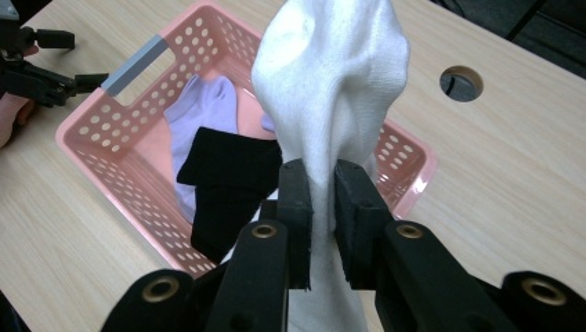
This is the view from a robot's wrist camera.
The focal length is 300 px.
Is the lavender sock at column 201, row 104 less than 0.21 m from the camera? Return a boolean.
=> false
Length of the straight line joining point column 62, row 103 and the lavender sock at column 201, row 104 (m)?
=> 0.153
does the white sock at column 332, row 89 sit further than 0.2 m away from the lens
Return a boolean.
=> false
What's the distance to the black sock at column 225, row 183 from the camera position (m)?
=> 0.310
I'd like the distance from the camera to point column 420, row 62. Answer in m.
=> 0.367
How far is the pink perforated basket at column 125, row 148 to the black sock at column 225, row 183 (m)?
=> 0.141
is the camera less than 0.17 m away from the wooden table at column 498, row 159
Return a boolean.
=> false
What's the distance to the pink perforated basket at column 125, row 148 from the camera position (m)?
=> 0.353
